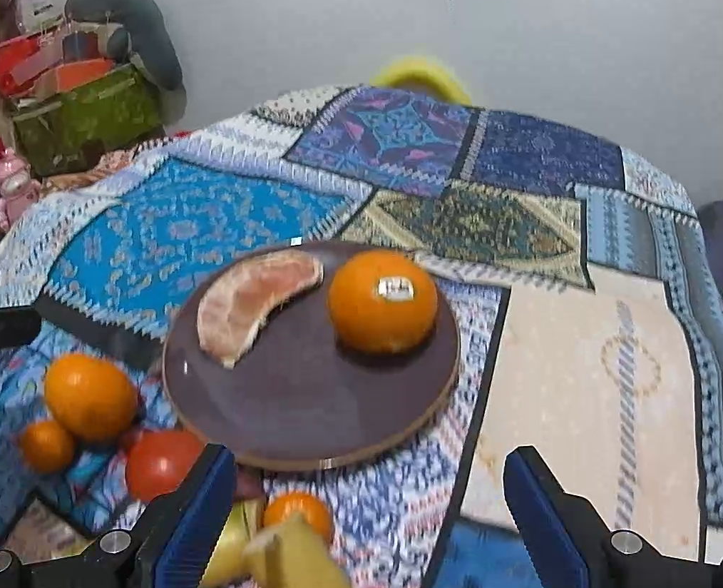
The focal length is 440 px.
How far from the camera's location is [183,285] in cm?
33.5

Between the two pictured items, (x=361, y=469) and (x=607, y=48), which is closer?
(x=361, y=469)

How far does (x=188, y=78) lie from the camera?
144.9cm

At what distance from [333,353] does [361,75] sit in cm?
126.0

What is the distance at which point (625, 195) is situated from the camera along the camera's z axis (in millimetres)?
465

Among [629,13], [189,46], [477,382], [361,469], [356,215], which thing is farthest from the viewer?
[189,46]

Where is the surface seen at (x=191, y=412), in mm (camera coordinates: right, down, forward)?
(-103, 69, 244)

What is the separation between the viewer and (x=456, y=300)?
331 mm

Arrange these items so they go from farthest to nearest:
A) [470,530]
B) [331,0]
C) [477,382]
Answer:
[331,0]
[477,382]
[470,530]

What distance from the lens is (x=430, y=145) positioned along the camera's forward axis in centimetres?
57.1

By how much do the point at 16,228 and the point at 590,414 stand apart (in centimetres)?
58.1

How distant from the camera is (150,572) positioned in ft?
0.192

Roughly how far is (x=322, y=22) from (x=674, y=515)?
1.468 meters

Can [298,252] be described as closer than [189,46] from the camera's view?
Yes

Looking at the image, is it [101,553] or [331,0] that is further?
[331,0]

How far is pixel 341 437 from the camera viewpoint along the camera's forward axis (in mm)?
237

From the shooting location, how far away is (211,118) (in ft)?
5.066

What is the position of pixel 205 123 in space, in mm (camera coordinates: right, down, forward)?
(-604, -678, 1566)

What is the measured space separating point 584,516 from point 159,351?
289 mm

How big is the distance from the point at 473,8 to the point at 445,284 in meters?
1.127

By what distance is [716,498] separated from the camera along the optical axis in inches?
7.82

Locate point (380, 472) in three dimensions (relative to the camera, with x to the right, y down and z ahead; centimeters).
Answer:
(1.0, 9.7, 22.6)

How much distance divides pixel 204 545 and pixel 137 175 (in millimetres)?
525
